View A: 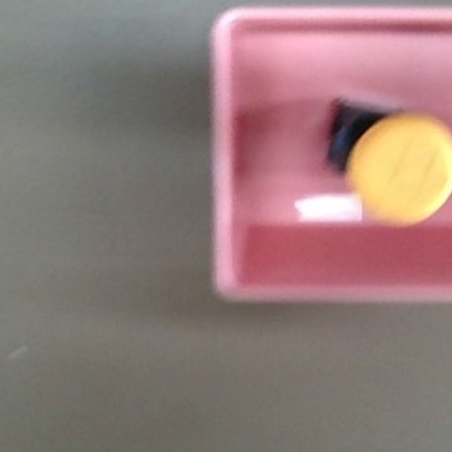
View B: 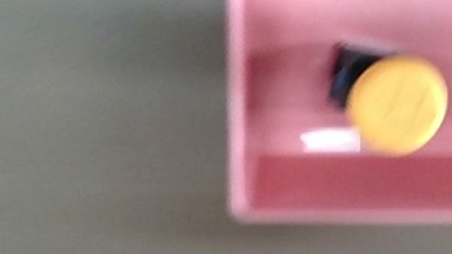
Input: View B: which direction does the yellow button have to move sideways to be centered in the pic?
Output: left
